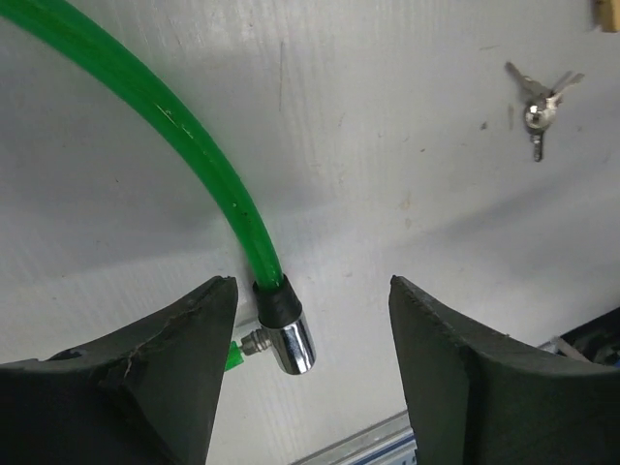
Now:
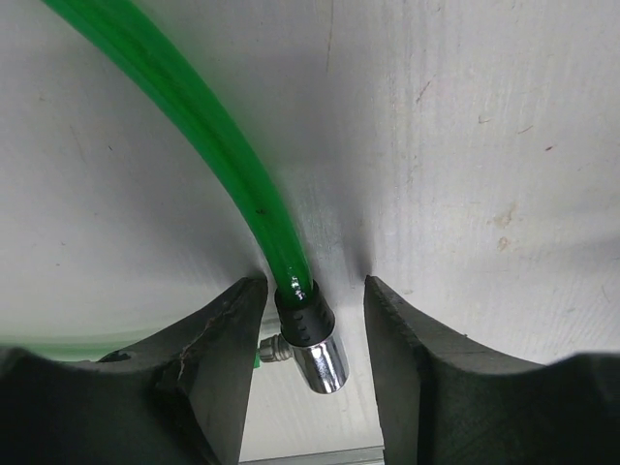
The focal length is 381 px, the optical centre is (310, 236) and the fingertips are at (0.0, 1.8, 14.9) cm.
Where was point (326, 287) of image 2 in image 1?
[288, 279]
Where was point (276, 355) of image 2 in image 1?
[258, 345]
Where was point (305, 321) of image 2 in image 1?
[281, 303]
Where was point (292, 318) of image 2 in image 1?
[271, 302]
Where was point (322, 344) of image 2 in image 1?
[294, 325]
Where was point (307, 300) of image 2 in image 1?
[280, 286]
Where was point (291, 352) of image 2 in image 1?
[270, 339]
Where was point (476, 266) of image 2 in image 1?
[393, 244]
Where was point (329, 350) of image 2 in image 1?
[299, 331]
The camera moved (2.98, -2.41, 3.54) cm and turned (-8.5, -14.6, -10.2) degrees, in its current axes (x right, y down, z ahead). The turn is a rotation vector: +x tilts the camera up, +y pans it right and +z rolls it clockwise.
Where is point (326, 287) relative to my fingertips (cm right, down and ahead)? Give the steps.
Same point in image 1: (288, 279)
Lens distortion: small
With the camera's turn undone = (288, 279) rotated by (8.5, 14.6, 10.2) degrees = (383, 227)
Parallax in y = 227 - 287 = -60 px
Pixels from centre = 227 - 236 = -9 px
Depth = (focal length * move down - pixels from centre * move ahead) / parallax = (381 * (-2.41) - (-9) * 3.54) / (-60) = (-918.21 - (-31.86)) / (-60) = -886.35 / (-60) = 14.8 cm
Right of the camera = (x - centre x) * depth / focal length = (326 - 310) * 14.8 / 381 = 0.6 cm
Down from the camera = (y - centre y) * depth / focal length = (287 - 236) * 14.8 / 381 = 2.0 cm
From the fingertips = (right, down, depth) - fingertips = (0.6, 2.0, 14.8) - (0.0, 1.8, 14.9) = (0.6, 0.2, -0.1) cm
Would the fingertips close on that exact spot? yes
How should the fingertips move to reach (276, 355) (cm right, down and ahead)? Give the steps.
Same point in image 1: (258, 345)
Lens distortion: small
With the camera's turn undone = (258, 345) rotated by (8.5, 14.6, 10.2) degrees = (342, 283)
Parallax in y = 283 - 355 = -72 px
Pixels from centre = 283 - 236 = 47 px
Depth = (focal length * move down - pixels from centre * move ahead) / parallax = (381 * (-2.41) - 47 * 3.54) / (-72) = (-918.21 - 166.38) / (-72) = -1084.59 / (-72) = 15.1 cm
Right of the camera = (x - centre x) * depth / focal length = (276 - 310) * 15.1 / 381 = -1.3 cm
Down from the camera = (y - centre y) * depth / focal length = (355 - 236) * 15.1 / 381 = 4.7 cm
From the fingertips = (right, down, depth) - fingertips = (-1.3, 4.7, 15.1) - (0.0, 1.8, 14.9) = (-1.3, 2.9, 0.2) cm
Would the fingertips close on that exact spot? no
